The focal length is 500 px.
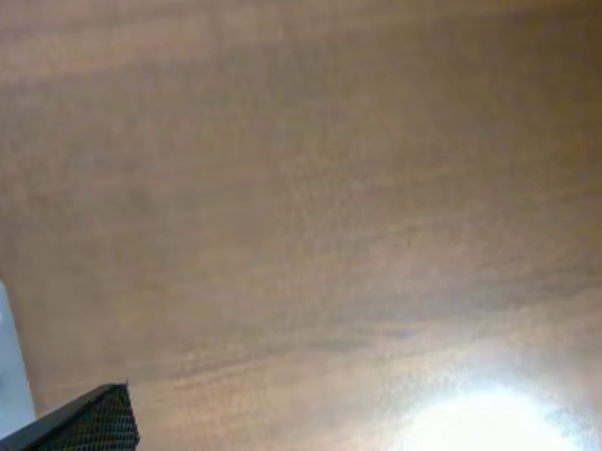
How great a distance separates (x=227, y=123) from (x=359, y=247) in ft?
0.512

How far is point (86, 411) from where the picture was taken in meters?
0.086

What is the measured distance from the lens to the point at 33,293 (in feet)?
1.403

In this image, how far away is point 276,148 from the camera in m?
0.441

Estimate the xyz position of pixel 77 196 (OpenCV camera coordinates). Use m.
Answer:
(-0.180, -0.024, 0.434)

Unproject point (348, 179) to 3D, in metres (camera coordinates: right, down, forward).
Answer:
(0.043, -0.041, 0.441)

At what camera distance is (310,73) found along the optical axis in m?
0.447

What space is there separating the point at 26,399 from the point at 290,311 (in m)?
0.211

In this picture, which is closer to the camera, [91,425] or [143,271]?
[91,425]

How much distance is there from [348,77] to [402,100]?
0.053 meters

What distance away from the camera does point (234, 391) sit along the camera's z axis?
1.399 feet

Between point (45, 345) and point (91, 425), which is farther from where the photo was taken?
point (45, 345)

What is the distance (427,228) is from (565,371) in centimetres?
18.8

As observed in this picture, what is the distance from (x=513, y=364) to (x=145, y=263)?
0.334 meters

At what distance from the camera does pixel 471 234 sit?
0.441 metres

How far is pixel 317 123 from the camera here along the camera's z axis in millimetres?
444

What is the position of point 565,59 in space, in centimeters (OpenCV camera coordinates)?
(25.8, -16.3, 45.5)

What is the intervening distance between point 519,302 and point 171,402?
314 millimetres

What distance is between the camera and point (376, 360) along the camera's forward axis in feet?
1.414

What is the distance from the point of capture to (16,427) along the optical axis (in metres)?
0.384

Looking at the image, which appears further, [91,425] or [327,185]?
[327,185]
